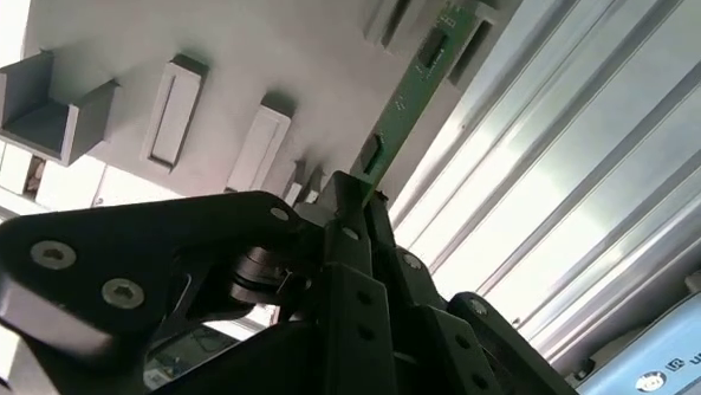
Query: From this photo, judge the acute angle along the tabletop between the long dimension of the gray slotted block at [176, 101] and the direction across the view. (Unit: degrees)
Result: Around 64 deg
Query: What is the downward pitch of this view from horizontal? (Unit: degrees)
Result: Around 62 deg
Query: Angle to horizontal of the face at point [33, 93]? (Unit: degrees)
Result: Around 86 deg
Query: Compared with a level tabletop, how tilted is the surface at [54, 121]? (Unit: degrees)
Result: Around 82 deg
